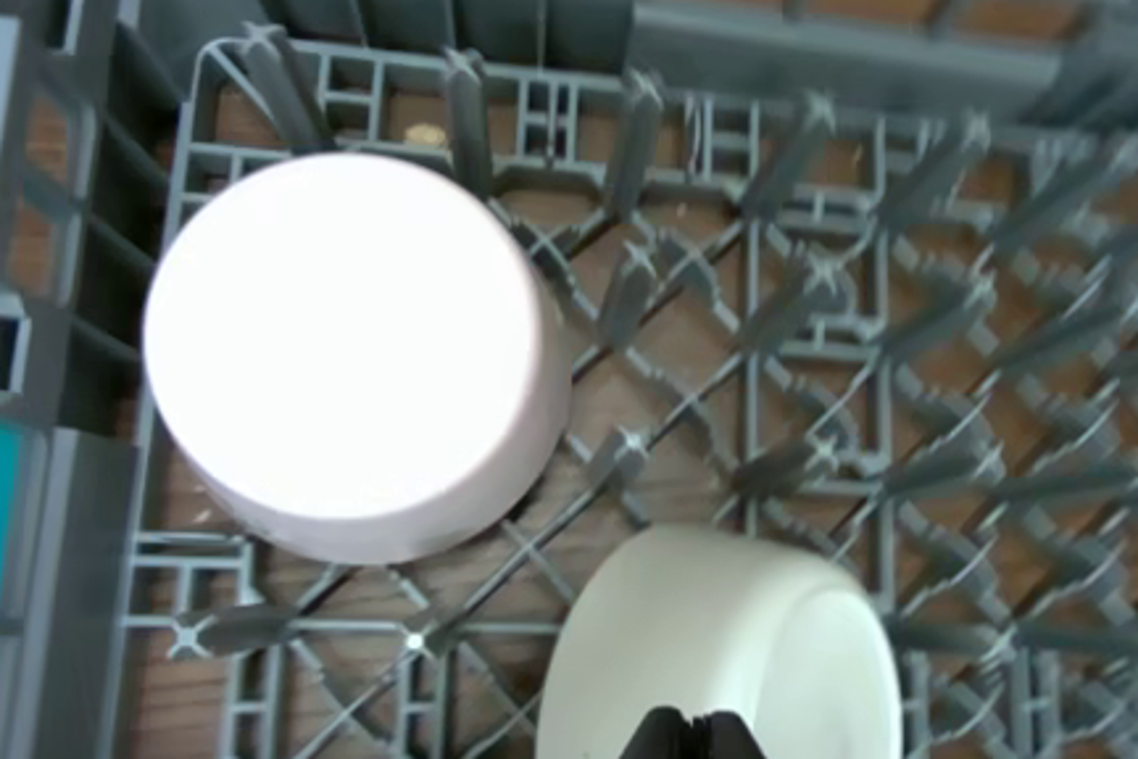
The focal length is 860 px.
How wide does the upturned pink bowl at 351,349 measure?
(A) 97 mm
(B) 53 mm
A

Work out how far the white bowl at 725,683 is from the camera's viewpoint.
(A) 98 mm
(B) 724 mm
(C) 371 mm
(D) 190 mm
D

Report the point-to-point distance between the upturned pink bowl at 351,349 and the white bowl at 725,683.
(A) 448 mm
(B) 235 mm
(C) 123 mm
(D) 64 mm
C

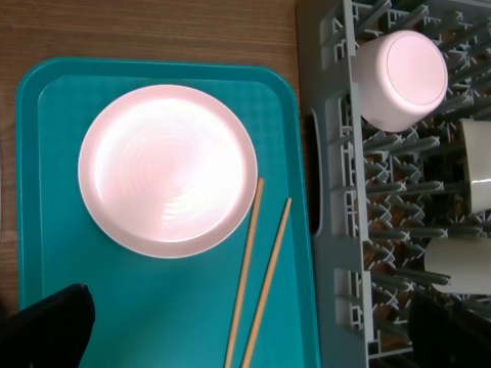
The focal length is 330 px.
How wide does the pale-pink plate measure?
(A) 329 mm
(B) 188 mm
B

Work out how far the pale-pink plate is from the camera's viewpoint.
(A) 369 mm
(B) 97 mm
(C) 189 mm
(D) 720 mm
A

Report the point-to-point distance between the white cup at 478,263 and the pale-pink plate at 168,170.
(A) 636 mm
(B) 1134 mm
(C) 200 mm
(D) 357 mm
D

